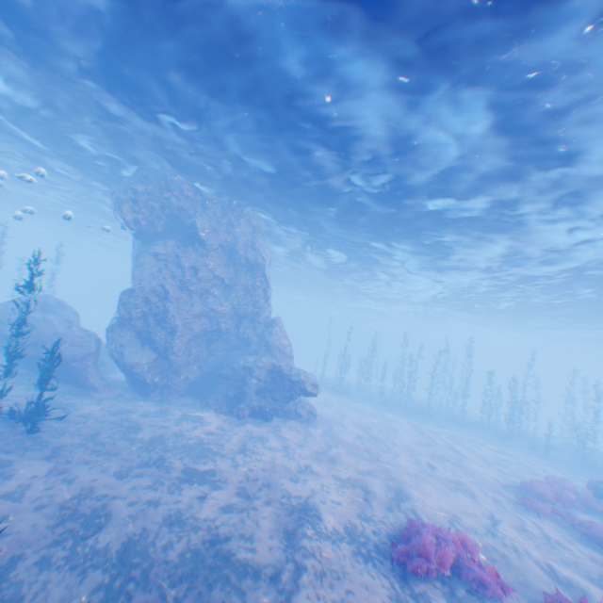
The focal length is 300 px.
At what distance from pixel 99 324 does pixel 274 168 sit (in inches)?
1800

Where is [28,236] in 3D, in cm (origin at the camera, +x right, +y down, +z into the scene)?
(-5507, -1303, 6088)

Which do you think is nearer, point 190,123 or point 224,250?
point 190,123

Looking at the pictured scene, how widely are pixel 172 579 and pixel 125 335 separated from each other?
1258 centimetres

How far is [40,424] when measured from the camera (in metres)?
10.2

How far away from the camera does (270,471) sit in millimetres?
10484

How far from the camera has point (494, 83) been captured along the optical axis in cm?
836

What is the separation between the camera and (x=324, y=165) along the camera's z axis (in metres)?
14.0

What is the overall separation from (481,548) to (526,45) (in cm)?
1331

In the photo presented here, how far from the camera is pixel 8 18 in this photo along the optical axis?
32.2 feet

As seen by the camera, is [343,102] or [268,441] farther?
[268,441]

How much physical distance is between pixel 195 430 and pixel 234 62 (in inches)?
536

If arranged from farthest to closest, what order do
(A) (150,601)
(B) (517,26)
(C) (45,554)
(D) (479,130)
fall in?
(D) (479,130)
(B) (517,26)
(C) (45,554)
(A) (150,601)

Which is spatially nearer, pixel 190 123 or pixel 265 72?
pixel 265 72

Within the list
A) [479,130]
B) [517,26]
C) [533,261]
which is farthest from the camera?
[533,261]

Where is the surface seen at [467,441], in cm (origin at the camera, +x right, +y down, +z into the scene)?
(1244, 1046, 2255)

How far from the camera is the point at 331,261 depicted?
29.6m

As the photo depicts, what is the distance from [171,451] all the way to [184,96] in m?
13.1

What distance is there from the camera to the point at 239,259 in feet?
65.2

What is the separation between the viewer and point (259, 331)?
67.1 feet

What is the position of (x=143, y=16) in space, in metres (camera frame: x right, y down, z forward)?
(-4.56, -8.23, 8.71)

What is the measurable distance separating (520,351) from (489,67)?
76.7 metres

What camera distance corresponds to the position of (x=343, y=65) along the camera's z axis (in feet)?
29.0
